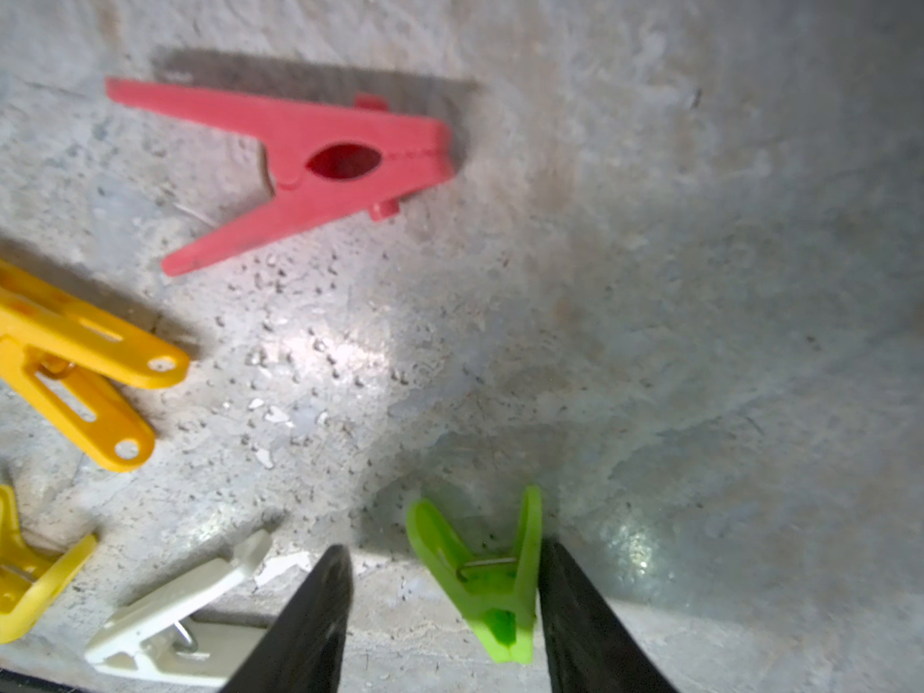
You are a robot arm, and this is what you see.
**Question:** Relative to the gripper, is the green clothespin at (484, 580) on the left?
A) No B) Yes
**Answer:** A

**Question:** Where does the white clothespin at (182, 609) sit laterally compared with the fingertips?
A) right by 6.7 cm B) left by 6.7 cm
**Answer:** B

